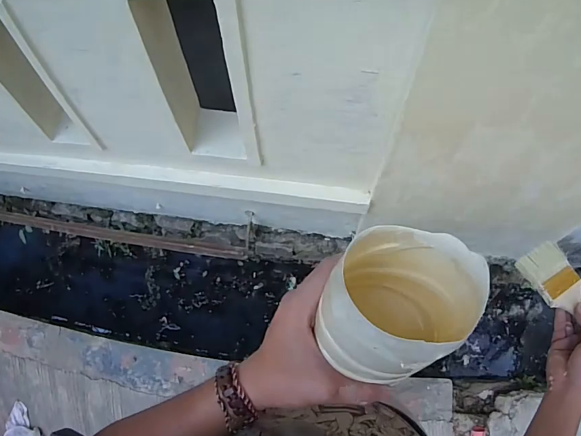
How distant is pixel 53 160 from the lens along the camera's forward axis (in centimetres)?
113.3

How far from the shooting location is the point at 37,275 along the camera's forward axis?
64.99 inches

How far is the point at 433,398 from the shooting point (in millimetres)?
1237

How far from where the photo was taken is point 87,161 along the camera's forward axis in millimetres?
1100

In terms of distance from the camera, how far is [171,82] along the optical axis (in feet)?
2.67

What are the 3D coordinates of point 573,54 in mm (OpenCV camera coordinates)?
(405, -246, 476)

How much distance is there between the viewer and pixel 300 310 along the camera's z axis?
0.29 meters

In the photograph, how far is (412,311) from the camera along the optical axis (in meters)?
0.31

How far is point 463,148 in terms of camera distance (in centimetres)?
79.1

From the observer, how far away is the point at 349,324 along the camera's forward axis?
0.719 feet
